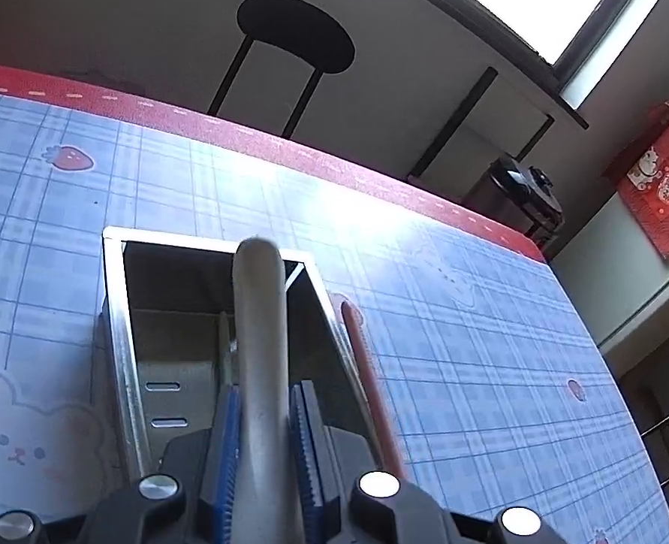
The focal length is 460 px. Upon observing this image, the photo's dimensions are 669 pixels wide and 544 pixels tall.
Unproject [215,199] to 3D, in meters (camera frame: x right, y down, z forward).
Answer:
(-0.072, -0.045, 0.275)

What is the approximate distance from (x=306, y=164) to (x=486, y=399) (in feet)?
0.747

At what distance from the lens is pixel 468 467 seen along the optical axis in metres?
0.240

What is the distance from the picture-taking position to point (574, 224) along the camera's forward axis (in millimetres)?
1767

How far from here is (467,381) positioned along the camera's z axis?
0.294 metres

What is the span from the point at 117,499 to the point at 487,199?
1266 mm

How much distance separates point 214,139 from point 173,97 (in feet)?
2.642

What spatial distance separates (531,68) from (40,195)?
4.742 ft

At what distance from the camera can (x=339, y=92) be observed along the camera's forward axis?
1.154 metres

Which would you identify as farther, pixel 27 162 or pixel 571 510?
pixel 571 510

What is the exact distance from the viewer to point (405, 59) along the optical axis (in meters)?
1.127

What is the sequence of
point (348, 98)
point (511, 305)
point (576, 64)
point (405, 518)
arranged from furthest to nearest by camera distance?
point (576, 64) > point (348, 98) > point (511, 305) > point (405, 518)

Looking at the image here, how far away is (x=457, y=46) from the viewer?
113.8cm

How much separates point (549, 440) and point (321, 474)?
28.7 centimetres

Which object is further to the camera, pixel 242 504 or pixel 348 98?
pixel 348 98

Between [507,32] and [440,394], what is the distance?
140.0cm

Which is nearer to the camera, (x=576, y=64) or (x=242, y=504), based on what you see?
(x=242, y=504)

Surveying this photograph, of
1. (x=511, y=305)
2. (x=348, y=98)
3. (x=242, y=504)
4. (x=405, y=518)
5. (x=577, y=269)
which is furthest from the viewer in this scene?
(x=577, y=269)

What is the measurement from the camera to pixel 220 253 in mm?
186

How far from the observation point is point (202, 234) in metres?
0.247

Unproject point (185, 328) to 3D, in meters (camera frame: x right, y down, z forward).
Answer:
(-0.066, 0.025, 0.198)

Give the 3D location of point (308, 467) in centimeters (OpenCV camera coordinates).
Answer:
(-0.4, 4.0, 9.0)

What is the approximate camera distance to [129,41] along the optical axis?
86.1 cm
